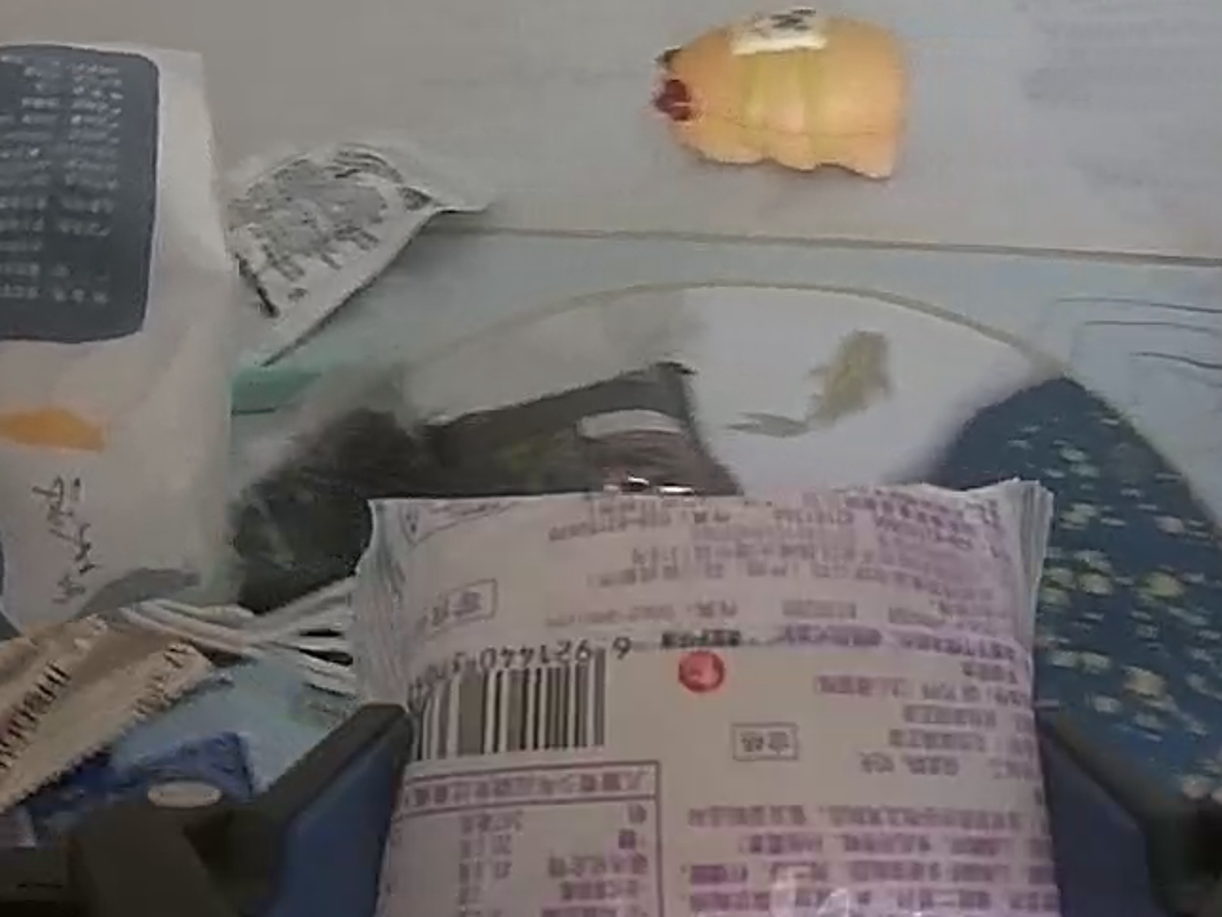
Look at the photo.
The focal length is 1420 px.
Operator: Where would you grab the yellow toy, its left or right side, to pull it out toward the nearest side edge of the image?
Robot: Right.
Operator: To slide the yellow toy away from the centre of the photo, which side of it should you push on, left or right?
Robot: Left.
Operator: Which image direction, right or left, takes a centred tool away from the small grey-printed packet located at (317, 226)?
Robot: Right.
